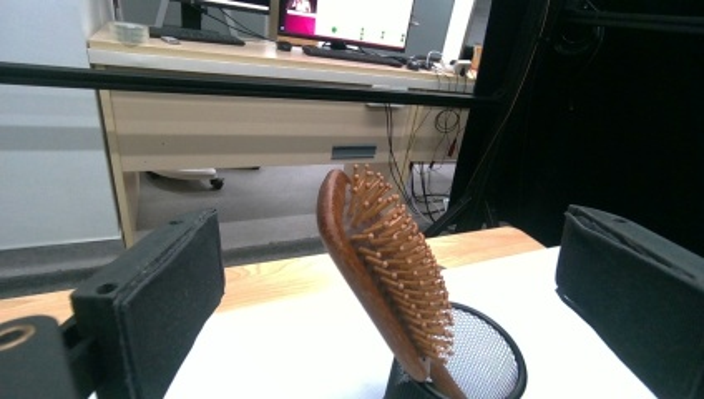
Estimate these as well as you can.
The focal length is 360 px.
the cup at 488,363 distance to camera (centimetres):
25.6
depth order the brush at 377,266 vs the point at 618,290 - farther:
brush at 377,266
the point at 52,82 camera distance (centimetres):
77.9
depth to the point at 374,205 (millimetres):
185
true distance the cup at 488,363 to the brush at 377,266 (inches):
5.7
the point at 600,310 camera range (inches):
3.2
